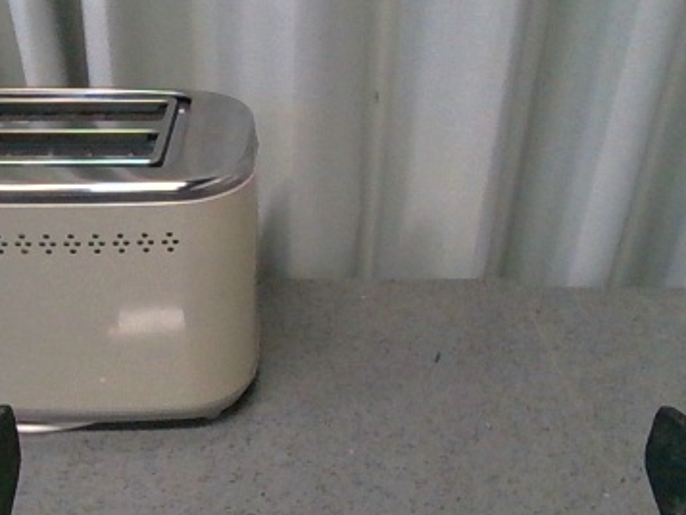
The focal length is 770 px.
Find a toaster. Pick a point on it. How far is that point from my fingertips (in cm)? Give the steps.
Where the fingertips would meet: pixel (314, 427), depth ≈ 10.0 cm
Toaster: pixel (52, 268), depth ≈ 42.3 cm
Forward = object depth − fingertip depth = 42.3 − 10.0 = 32.3 cm
Right of the fingertips ≈ -11.9 cm
Down from the fingertips ≈ -1.5 cm
Straight-line distance = √(forward² + right² + down²) = √(32.3² + (-11.9)² + (-1.5)²) = 34.5 cm
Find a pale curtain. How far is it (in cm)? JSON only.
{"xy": [504, 16], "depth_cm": 53.6}
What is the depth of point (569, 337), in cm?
58.6
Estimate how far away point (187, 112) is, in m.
0.492
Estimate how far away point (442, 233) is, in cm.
64.7
